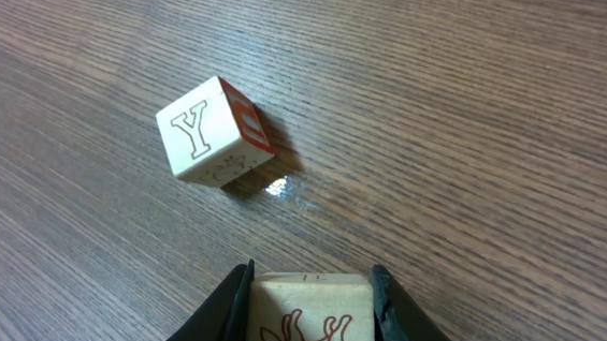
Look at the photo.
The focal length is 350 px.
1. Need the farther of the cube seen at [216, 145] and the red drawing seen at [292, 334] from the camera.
cube
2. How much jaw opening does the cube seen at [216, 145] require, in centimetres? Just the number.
3.9
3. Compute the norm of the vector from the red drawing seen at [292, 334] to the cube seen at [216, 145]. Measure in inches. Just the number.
2.8
